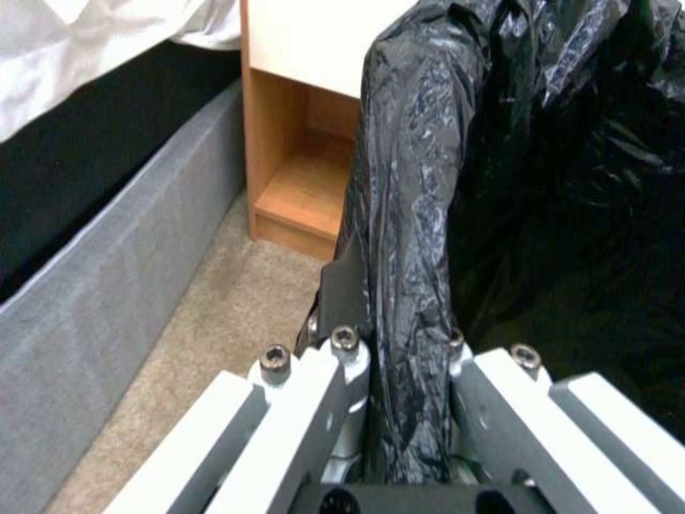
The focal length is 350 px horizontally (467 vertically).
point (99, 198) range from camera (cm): 44.7
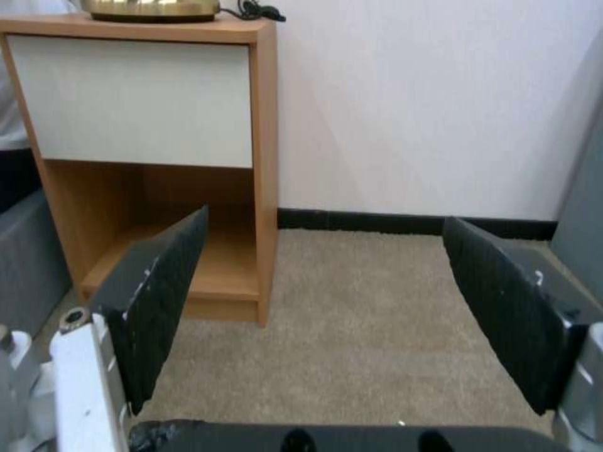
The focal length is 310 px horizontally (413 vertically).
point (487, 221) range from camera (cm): 89.9
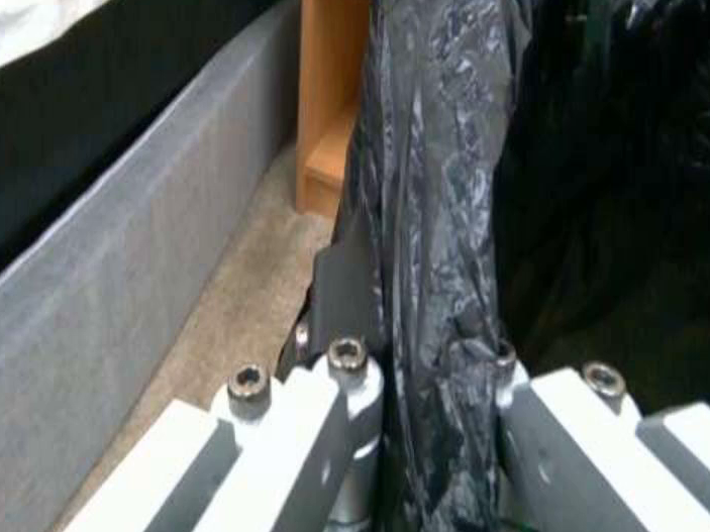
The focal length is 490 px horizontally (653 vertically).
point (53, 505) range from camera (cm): 43.1
